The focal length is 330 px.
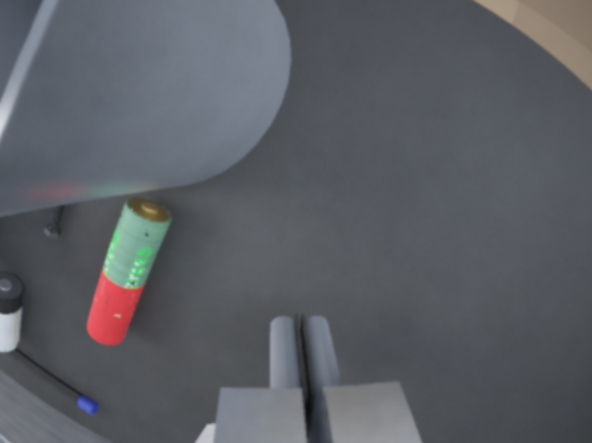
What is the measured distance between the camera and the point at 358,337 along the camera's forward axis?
0.113 metres

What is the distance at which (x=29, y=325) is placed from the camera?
0.509 ft

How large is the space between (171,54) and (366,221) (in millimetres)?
80

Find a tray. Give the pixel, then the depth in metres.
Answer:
[31, 427], 0.142 metres

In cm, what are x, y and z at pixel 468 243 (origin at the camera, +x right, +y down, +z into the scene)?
(5.8, 0.7, 10.1)

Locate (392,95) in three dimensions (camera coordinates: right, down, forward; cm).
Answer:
(3.1, -4.0, 9.8)

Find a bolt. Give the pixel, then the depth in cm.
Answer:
(54,226), 12.8 cm

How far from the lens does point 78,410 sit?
16.0cm

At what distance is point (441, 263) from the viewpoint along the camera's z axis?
103 millimetres

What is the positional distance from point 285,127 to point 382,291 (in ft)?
0.210

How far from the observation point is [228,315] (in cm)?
12.2

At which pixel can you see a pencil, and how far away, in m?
(54, 382), 0.151 m

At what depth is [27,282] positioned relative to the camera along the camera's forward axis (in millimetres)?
148

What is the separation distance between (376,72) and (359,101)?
0.46 inches

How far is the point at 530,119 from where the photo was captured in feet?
0.293

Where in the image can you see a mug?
(80, 94)

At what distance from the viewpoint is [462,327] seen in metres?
0.105

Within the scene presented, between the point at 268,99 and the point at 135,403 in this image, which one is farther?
the point at 135,403

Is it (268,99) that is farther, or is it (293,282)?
(293,282)

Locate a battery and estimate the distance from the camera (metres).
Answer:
(127, 267), 0.108 metres

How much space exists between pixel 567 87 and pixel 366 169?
0.275 ft
